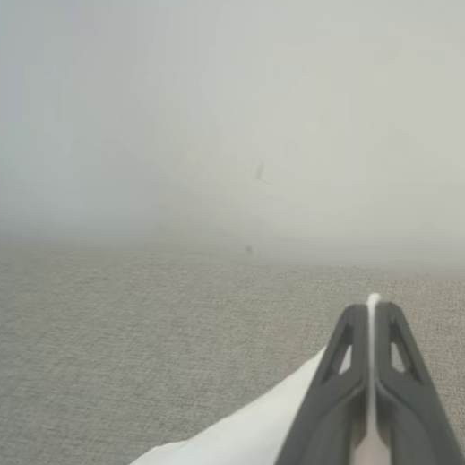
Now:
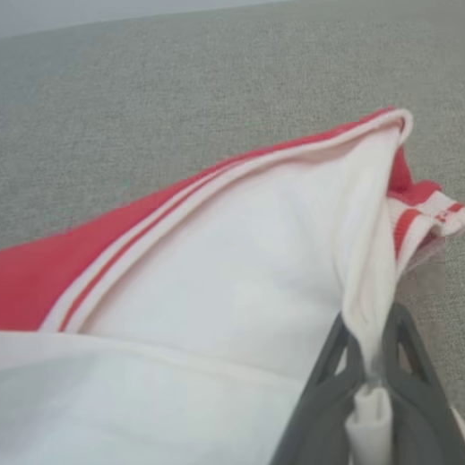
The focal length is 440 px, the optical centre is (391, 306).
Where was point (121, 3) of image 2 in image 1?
[393, 217]
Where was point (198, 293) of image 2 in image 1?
out of view
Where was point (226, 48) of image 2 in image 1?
out of view
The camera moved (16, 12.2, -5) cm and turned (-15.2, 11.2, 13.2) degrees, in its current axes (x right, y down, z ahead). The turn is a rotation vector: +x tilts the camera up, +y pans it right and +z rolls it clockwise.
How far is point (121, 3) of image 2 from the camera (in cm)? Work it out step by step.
Match in image 1: (393, 217)
Lens distortion: too large to triangulate
Estimated depth ≈ 42.1 cm
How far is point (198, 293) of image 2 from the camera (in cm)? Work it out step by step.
Match in image 1: out of view, so can't triangulate
Estimated depth ≈ 15.3 cm
